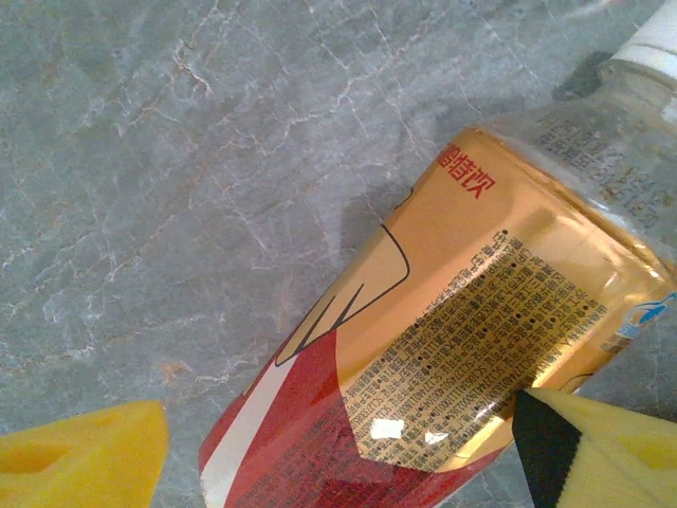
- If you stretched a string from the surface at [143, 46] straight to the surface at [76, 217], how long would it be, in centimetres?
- 8.9 centimetres
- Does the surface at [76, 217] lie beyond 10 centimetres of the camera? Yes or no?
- yes
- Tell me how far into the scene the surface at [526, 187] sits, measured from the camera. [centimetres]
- 8.5 centimetres
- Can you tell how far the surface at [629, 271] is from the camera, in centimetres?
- 8.3 centimetres
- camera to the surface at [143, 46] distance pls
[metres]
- 0.165 metres
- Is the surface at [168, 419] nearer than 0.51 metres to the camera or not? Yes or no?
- yes
